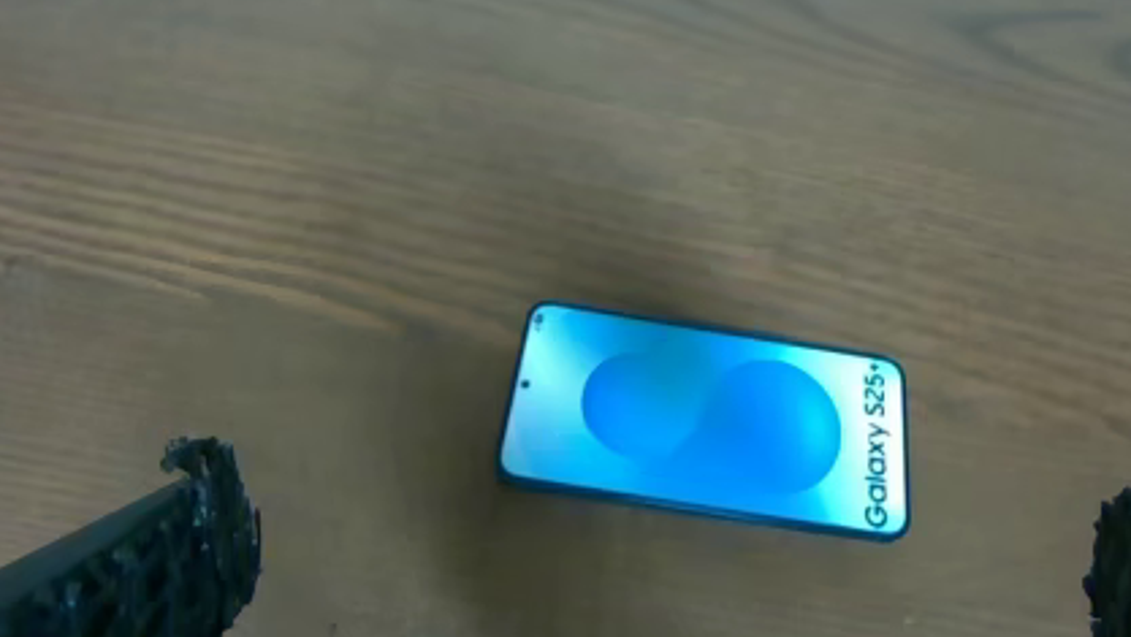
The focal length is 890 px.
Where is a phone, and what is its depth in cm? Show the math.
Pixel: (682, 416)
Edges: (515, 390), (903, 452)
Span in the image = sqrt((903 - 515)^2 + (452 - 390)^2) = 393 px
True span ≈ 15.4 cm
Depth = focal length * true span / span in the image = 890 * 15.4 / 393 = 34.9 cm
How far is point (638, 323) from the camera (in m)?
0.361
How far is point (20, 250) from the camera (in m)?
0.347
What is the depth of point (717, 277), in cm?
38.9
